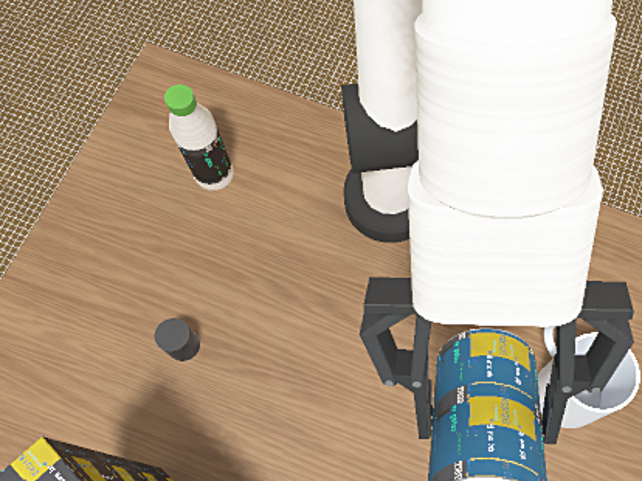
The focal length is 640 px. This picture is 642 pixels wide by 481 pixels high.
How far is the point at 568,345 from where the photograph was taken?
0.30 metres

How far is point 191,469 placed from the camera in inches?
27.87

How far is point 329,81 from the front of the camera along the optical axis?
1.76 metres

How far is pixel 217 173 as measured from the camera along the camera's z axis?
822 mm

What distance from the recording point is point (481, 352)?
0.38 meters

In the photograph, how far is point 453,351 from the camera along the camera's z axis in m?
0.39

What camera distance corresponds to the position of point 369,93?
60.9 centimetres

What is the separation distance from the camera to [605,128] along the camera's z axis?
164.0 cm

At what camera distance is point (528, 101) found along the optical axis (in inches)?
8.62
